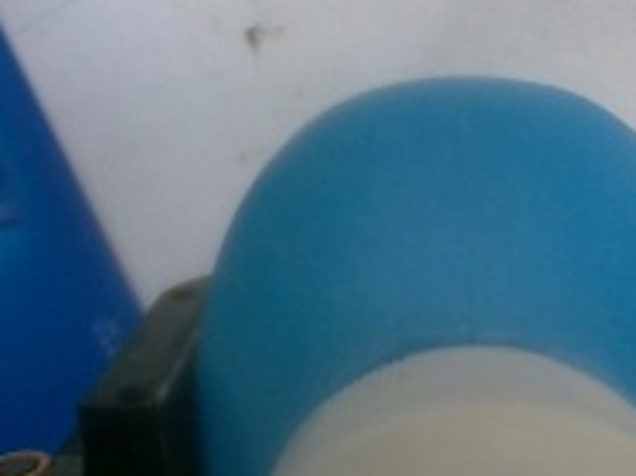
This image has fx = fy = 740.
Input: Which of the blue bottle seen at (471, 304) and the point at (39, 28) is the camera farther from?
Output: The point at (39, 28) is farther.
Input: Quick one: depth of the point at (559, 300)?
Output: It's roughly 0.071 m from the lens.
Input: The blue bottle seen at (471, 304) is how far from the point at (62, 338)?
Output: 0.196 m or so.
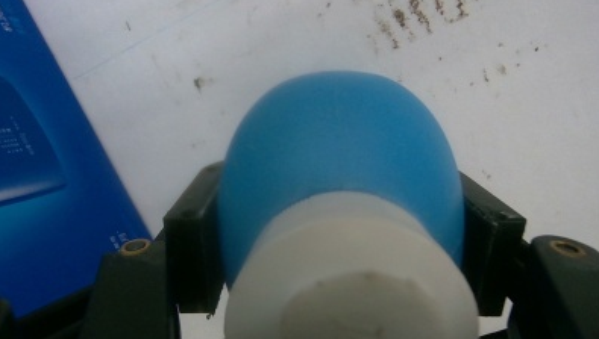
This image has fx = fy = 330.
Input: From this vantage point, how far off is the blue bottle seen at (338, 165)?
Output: 0.072 m or so.
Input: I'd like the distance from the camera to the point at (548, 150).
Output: About 0.216 m.
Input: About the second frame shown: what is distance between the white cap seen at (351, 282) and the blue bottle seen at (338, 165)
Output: Roughly 0.028 m in a straight line.
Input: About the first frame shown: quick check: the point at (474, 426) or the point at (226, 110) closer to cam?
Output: The point at (474, 426) is closest.
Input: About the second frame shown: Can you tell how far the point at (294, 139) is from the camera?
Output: I'd say 0.075 m.
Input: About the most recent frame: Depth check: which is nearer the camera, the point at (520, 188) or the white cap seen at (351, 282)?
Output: The white cap seen at (351, 282) is closest.
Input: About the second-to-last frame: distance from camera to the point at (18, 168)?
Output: It's about 0.253 m away.
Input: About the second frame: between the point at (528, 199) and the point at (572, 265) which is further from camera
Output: Looks like the point at (528, 199).
